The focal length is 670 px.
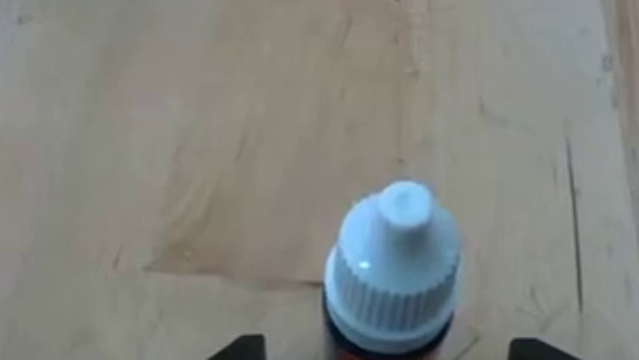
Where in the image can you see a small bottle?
[390, 293]

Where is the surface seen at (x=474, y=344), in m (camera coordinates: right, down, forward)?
(0.026, 0.028, 0.111)

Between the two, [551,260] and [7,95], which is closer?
[551,260]

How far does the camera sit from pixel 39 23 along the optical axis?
155 mm

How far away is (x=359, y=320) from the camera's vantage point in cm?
8.1

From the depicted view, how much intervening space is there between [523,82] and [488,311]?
0.05 m

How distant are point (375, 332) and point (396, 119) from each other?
0.07 m

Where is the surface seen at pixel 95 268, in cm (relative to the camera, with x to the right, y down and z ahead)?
(-4.1, 1.6, 12.1)

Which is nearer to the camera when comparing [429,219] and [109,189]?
[429,219]

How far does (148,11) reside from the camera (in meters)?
0.16

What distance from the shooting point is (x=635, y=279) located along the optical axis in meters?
0.12

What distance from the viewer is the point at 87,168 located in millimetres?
133

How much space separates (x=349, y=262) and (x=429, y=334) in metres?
0.02

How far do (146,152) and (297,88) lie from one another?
3.4 cm

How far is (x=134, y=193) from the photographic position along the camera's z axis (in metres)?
0.13

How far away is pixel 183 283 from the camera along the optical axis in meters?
0.12

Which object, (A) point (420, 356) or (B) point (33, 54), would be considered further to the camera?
(B) point (33, 54)

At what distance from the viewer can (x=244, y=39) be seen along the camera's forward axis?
0.495 ft
